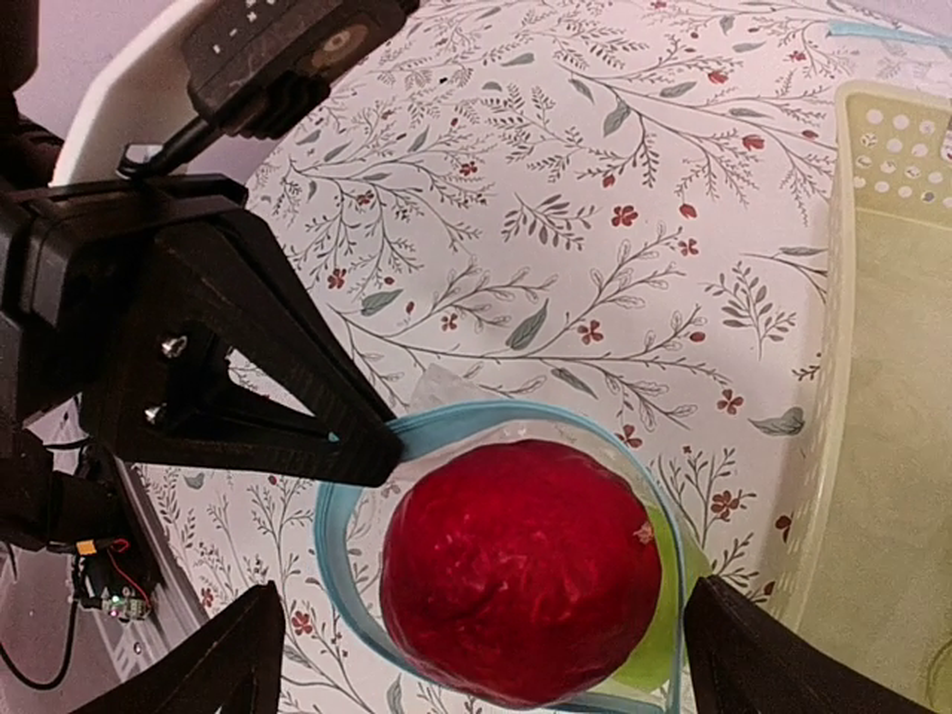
Prompt: In the image from the wrist camera, what shift lines the gripper up on the red fruit at (521, 579) (cm)?
Response: 0.7 right, then 0.5 up

Prompt: What's the forward offset of the red fruit at (521, 579) from the fingertips along the tool axis (cm)? Leave out the unit.
Response: 0.5

